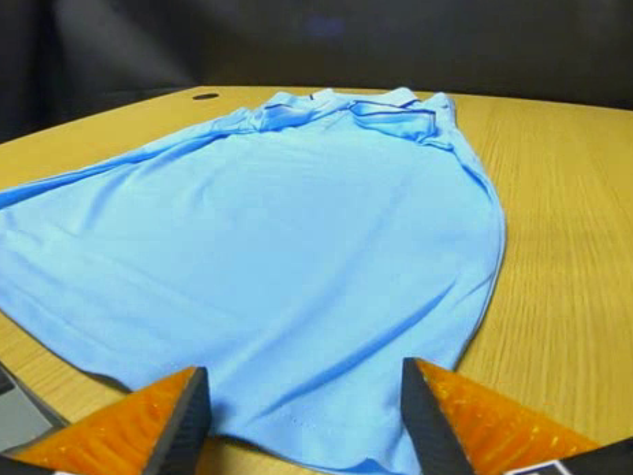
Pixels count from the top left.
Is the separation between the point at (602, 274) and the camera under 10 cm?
nope
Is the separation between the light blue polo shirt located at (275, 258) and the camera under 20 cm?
nope
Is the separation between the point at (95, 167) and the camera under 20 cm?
nope
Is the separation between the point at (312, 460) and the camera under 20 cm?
yep
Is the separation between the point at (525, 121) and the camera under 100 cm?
yep
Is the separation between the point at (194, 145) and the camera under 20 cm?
nope
